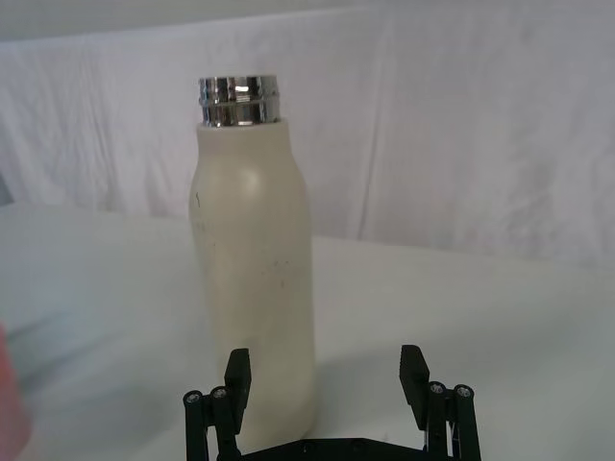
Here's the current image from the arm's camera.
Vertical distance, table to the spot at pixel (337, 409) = 0.0 centimeters
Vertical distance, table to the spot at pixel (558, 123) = 16.3 centimeters
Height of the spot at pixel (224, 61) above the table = 25.1 centimeters
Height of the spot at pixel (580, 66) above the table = 22.6 centimeters
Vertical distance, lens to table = 22.0 centimeters
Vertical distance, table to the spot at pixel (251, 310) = 10.9 centimeters
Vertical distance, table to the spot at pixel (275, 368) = 6.9 centimeters
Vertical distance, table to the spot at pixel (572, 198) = 7.0 centimeters
